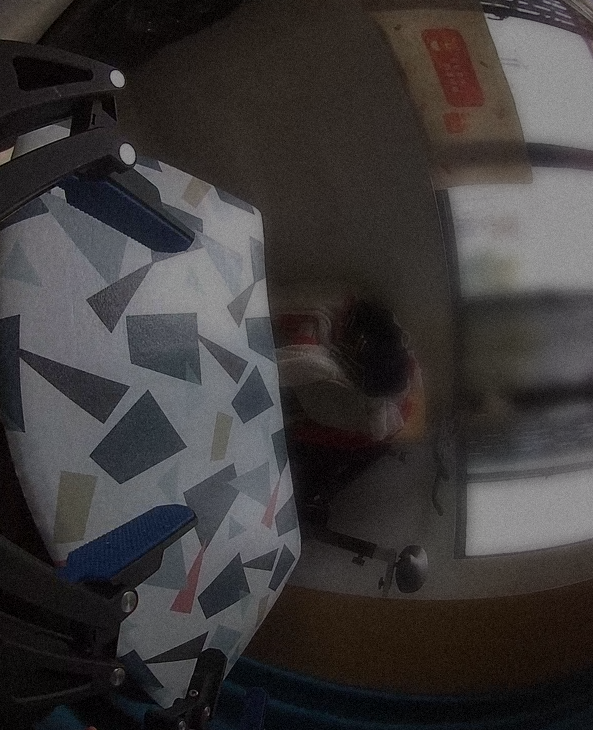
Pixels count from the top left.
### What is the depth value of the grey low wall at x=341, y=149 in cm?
98.2 cm

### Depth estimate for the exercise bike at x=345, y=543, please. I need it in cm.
111.4 cm

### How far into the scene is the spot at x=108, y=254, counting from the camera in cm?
33.7 cm

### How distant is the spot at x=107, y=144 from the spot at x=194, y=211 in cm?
51.0 cm

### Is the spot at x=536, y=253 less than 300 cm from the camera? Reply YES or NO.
YES

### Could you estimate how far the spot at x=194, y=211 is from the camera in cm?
49.5 cm

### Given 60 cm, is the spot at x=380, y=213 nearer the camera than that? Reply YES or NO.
NO

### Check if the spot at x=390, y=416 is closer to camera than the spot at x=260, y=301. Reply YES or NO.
NO

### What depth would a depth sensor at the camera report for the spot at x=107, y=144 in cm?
5.5 cm

